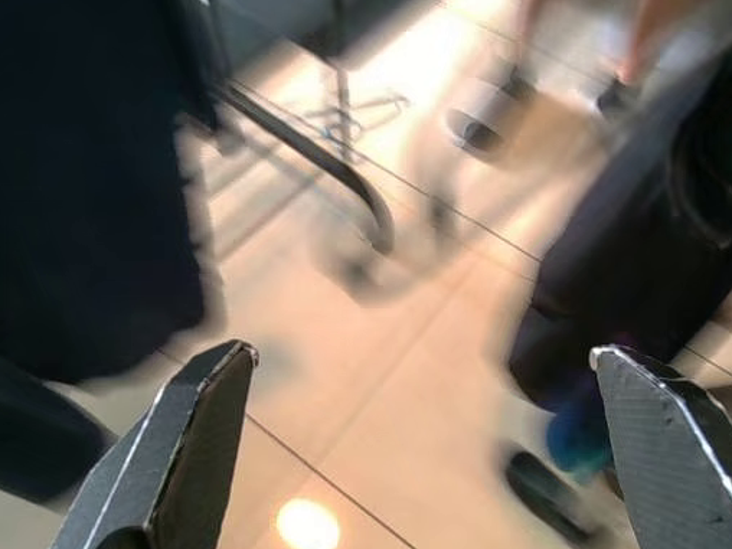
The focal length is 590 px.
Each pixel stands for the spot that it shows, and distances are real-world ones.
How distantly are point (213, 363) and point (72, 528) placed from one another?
0.03m

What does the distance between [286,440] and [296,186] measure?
52.0 cm

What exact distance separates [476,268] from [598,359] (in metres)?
0.96

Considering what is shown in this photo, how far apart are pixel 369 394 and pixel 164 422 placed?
0.85 m

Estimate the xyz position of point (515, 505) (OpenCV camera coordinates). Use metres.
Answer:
(0.209, 0.323, 0.810)

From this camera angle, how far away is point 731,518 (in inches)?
2.64

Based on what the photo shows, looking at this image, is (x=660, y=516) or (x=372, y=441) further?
(x=372, y=441)

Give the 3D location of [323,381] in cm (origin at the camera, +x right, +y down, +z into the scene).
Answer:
(-6.7, 16.8, 93.4)

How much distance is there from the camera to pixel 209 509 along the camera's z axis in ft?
0.26

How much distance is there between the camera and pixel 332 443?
0.87 metres

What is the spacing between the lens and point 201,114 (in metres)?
0.51

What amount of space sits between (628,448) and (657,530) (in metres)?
0.01

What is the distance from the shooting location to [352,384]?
92.8 cm

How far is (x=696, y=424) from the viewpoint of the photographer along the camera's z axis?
7.5cm

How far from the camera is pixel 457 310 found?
1.00 metres

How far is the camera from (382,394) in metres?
0.91

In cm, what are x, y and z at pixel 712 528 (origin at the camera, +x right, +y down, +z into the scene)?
(4.3, 3.1, 7.0)

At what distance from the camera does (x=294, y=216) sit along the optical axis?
113.5 centimetres

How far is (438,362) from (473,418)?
10.7cm
